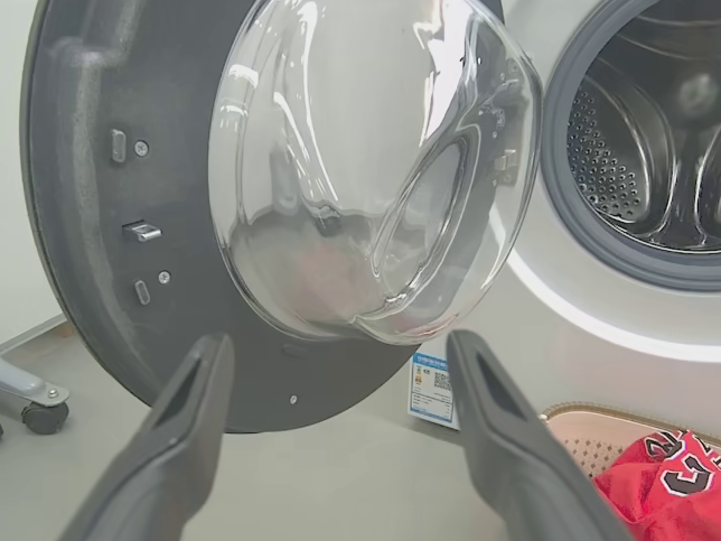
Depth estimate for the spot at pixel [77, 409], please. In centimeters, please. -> 66.9 cm.
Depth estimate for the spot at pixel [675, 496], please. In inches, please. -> 16.6 in.
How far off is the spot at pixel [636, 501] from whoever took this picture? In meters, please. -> 0.444 m.
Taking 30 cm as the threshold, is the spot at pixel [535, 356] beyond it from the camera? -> Yes.
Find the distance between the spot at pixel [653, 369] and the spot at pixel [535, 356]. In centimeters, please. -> 12.6 cm.
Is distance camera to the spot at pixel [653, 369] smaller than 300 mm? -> No.
